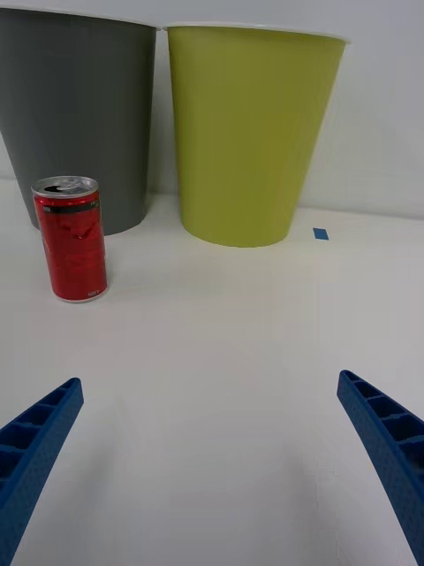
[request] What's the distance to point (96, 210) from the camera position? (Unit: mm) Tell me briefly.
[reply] Depth: 291 mm.
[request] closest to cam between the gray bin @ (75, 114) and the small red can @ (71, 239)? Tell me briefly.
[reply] Should be the small red can.
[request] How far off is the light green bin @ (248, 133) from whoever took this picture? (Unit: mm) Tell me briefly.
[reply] It's roughly 361 mm from the lens.
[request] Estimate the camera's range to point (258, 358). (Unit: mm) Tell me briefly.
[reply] The camera is 281 mm from point (258, 358).
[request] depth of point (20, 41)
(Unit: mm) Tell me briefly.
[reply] Approximately 306 mm.
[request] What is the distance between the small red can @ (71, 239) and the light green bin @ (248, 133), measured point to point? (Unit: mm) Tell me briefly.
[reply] Around 210 mm.
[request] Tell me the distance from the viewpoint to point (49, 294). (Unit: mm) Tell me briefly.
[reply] Its depth is about 334 mm.
